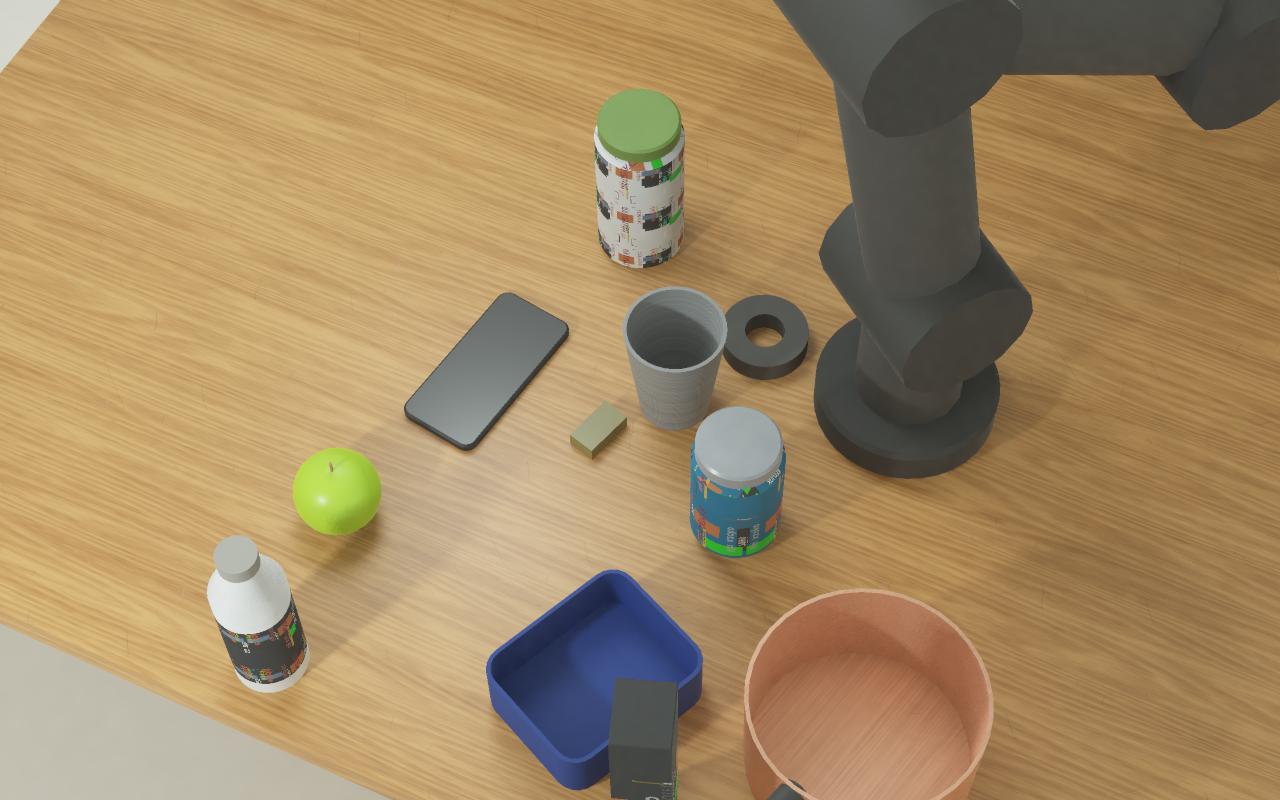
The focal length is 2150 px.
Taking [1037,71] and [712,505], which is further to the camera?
[712,505]

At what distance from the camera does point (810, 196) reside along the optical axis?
1822 mm

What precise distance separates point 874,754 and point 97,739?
1.121 meters

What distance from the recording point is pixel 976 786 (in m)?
1.530

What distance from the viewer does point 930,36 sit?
4.013 feet

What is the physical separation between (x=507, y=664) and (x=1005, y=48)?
586mm

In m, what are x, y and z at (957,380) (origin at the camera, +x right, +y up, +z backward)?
(0.234, 0.014, -1.582)

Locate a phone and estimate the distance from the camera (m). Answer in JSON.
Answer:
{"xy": [486, 371], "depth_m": 1.718}

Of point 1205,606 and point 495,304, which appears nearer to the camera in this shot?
point 1205,606

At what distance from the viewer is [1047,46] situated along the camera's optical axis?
4.379 ft

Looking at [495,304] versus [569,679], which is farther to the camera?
[495,304]

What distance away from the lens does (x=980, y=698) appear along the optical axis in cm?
149.1

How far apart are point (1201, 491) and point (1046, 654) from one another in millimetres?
193

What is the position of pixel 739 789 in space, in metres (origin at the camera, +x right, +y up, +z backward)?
(0.071, -0.278, -1.531)

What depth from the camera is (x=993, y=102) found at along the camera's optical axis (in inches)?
73.86

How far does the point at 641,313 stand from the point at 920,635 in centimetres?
32.9

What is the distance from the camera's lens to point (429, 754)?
1548 mm

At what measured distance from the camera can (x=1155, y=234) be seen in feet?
5.892

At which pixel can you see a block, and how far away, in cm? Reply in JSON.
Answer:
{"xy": [598, 430], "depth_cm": 168.1}
